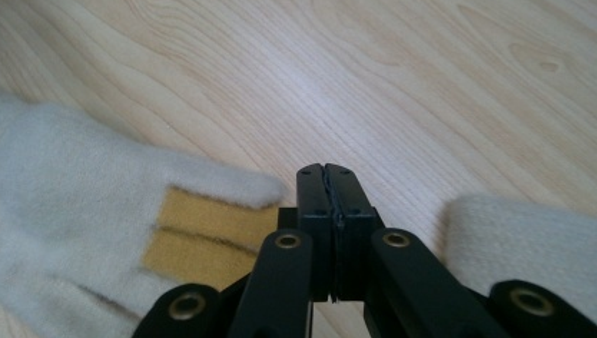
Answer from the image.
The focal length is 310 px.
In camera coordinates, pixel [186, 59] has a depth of 7.2 inches.
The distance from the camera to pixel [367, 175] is 6.2 inches.
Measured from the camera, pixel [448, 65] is 7.0 inches away.
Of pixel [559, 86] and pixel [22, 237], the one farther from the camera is pixel [559, 86].
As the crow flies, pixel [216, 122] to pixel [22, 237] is 4.1 inches.
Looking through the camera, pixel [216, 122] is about 6.6 inches away.
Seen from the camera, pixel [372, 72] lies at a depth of 7.0 inches.
